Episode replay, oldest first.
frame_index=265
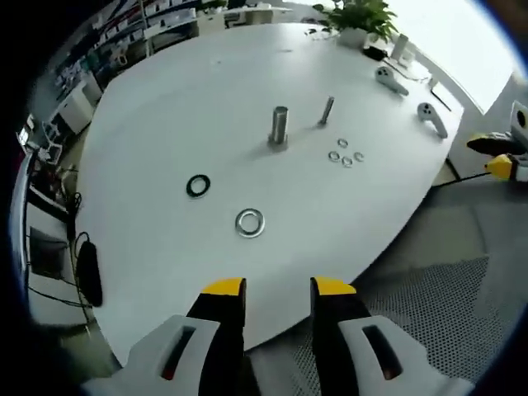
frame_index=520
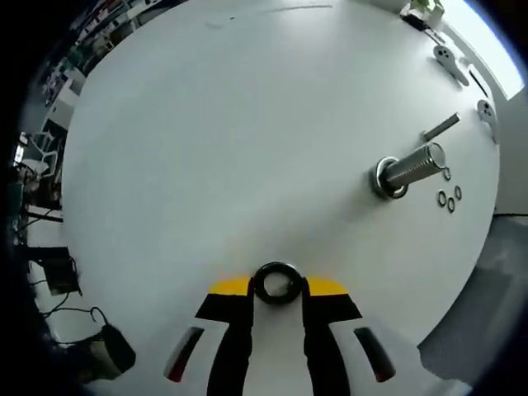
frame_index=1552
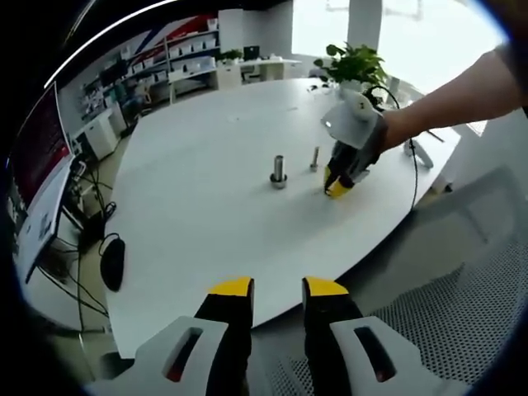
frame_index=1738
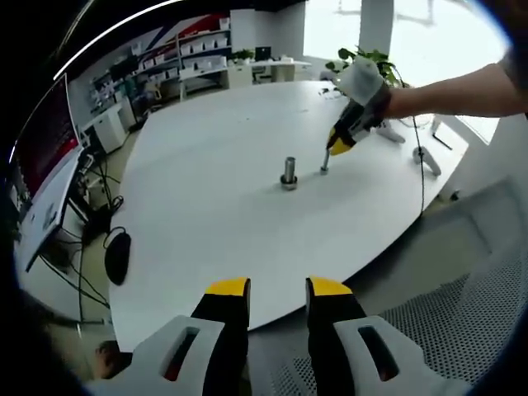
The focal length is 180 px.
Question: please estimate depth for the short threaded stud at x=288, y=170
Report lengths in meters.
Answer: 0.329 meters

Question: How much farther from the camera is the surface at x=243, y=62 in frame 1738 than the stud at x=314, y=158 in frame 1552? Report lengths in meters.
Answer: 2.134 meters

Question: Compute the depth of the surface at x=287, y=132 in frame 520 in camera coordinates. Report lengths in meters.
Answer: 0.142 meters

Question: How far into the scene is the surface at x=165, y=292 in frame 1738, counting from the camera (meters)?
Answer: 0.218 meters

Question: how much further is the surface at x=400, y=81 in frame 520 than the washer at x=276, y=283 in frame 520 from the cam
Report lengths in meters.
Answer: 0.028 meters

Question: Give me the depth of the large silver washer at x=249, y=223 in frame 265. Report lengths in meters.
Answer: 0.207 meters

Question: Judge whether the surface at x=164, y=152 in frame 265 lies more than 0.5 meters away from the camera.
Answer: No

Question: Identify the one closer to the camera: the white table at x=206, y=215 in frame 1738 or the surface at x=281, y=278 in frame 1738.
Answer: The surface at x=281, y=278 in frame 1738

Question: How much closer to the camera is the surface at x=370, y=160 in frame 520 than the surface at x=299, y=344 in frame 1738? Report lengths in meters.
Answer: 0.042 meters

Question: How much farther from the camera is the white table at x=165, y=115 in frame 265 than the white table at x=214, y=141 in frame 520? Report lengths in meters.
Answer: 0.132 meters

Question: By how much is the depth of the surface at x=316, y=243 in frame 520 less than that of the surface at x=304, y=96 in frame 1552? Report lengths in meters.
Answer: 0.655 meters

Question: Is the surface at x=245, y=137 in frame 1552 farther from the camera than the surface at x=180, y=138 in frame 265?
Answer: Yes

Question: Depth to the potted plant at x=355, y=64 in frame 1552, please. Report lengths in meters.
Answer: 0.643 meters

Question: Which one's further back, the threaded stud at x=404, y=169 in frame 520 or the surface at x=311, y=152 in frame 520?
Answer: The surface at x=311, y=152 in frame 520

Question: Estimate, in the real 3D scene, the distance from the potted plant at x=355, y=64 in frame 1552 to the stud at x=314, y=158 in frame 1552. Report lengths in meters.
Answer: 0.761 meters

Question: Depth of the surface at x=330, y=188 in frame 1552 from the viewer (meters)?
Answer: 0.334 meters

